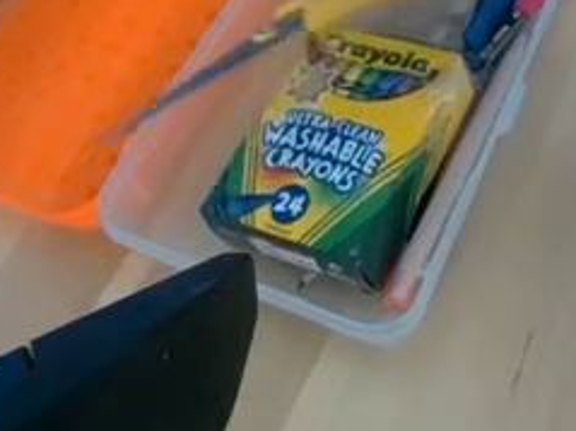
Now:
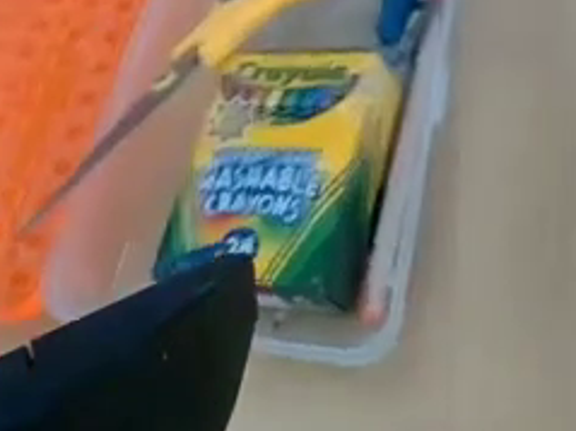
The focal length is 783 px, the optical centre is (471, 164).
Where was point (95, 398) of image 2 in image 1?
on the gripper
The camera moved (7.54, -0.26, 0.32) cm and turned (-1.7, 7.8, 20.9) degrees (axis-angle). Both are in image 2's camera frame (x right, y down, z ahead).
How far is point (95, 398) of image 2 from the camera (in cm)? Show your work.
Match in image 1: it moves with the camera, so can't triangulate
Depth ≈ 7.0 cm
